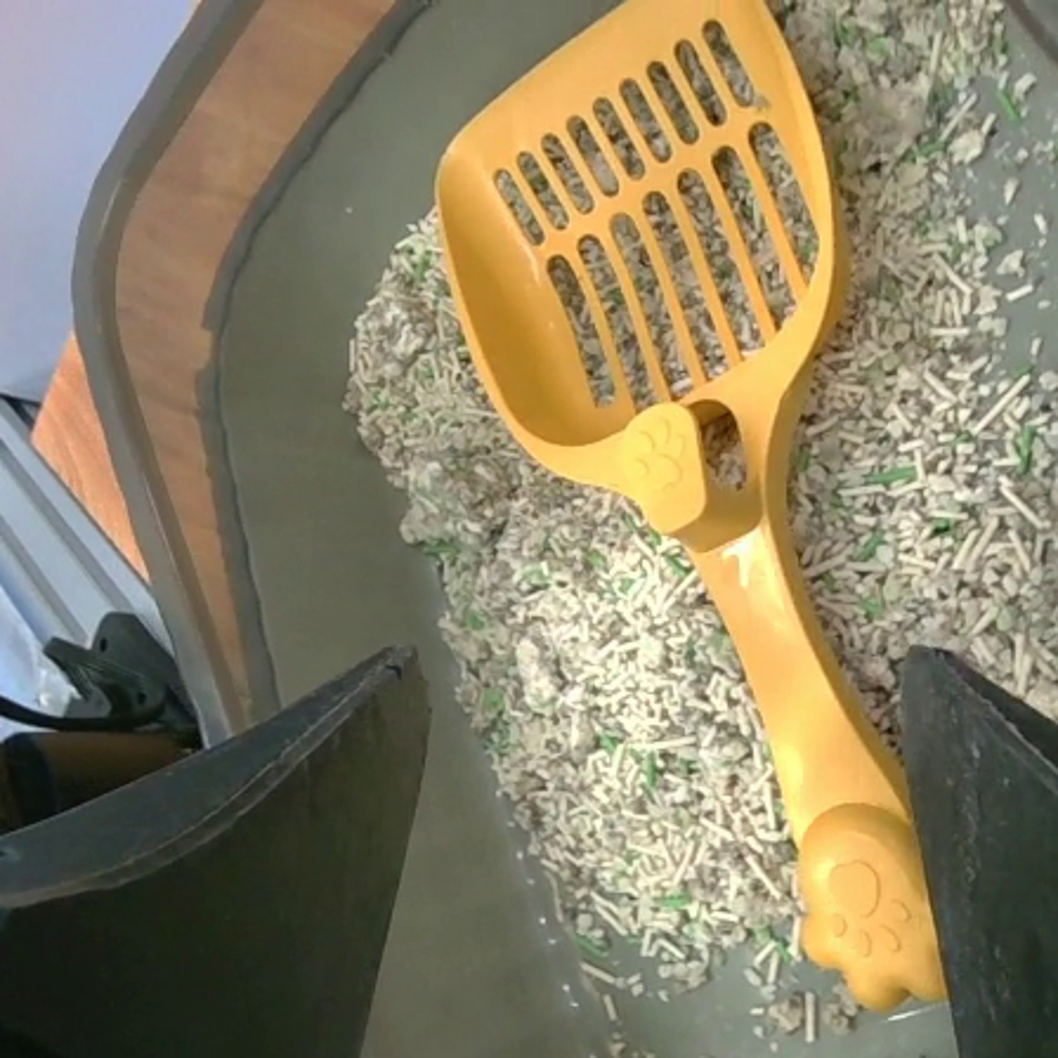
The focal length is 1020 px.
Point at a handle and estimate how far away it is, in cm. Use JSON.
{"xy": [867, 931], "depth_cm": 20.4}
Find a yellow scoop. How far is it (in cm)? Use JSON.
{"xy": [631, 187], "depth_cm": 26.6}
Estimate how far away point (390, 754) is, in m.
0.132
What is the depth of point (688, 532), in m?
0.222
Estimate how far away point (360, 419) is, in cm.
33.0
